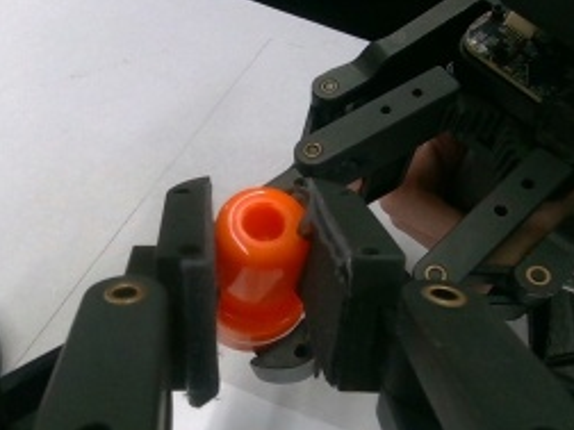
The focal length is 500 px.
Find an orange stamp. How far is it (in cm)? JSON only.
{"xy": [260, 262], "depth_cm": 9.7}
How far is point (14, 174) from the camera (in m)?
0.240
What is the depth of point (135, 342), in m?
0.064
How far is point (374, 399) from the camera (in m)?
0.200
